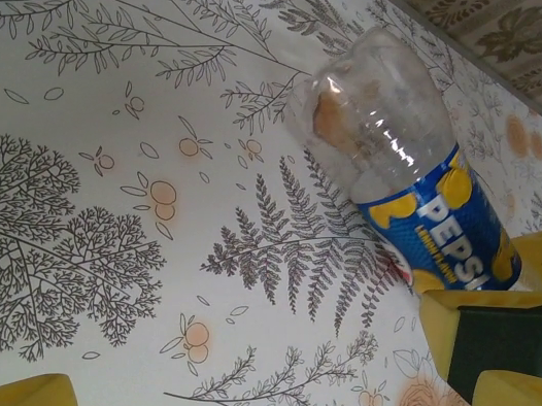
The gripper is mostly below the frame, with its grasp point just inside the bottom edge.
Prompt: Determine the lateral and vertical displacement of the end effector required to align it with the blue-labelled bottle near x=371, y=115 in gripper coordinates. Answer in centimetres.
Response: The alignment correction needed for the blue-labelled bottle near x=371, y=115 in the end effector's frame is 4.4 cm to the right and 4.6 cm up.

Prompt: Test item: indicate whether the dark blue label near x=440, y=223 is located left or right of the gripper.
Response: Should be right.

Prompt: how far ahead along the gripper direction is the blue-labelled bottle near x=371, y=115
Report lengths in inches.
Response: 4.5 in from the fingertips.

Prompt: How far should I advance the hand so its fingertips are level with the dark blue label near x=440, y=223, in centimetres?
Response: The dark blue label near x=440, y=223 is 10.3 cm ahead.

